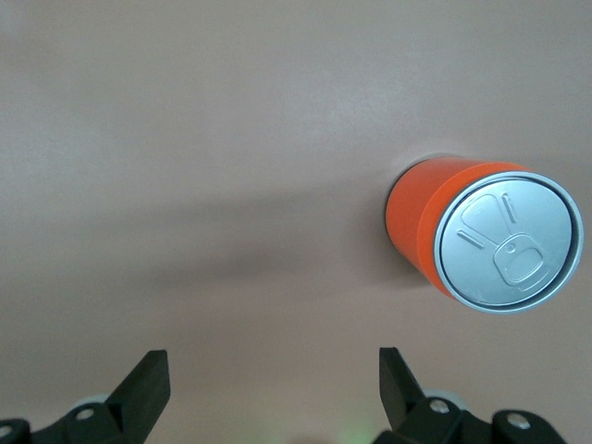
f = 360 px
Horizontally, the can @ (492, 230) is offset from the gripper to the right.
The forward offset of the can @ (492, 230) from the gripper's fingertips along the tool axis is 9 in.
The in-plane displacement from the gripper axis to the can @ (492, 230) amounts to 9 in to the right and 1 in up.
